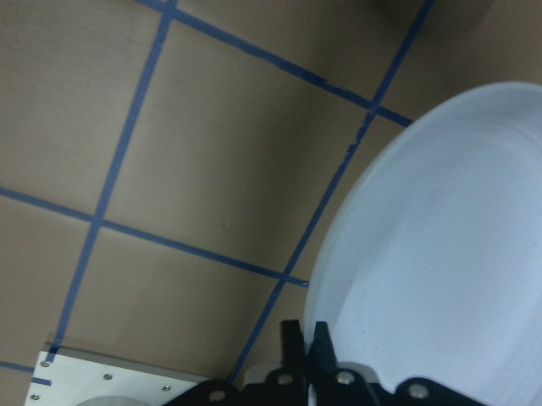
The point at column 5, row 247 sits 445 millimetres from the camera.
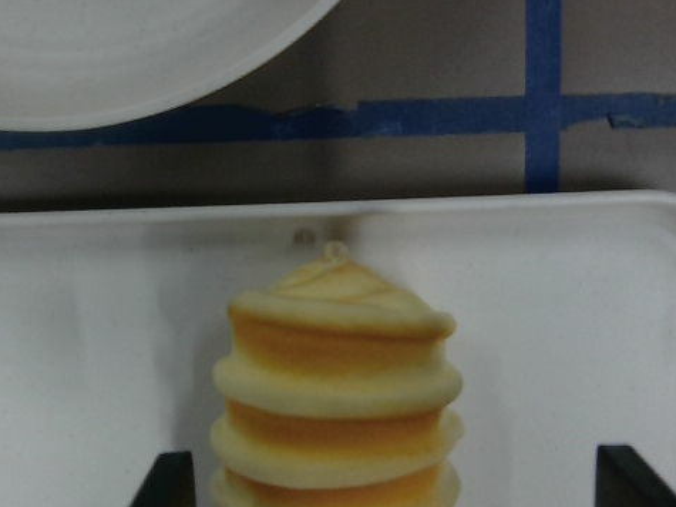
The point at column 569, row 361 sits 197 millimetres from the camera.
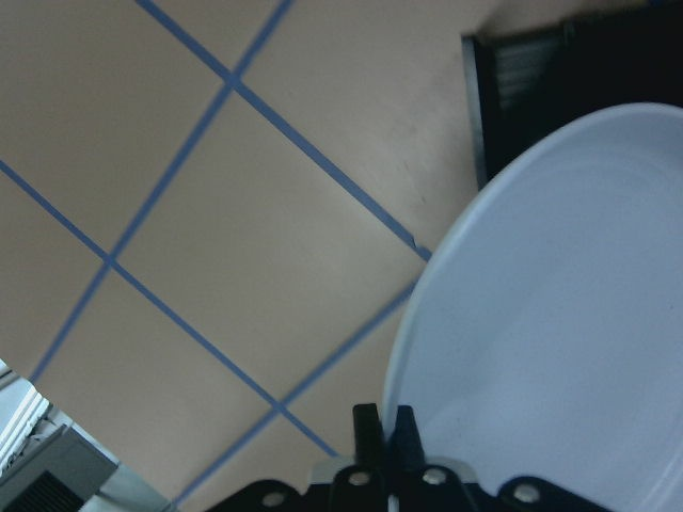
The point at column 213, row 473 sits 570 millimetres from the camera.
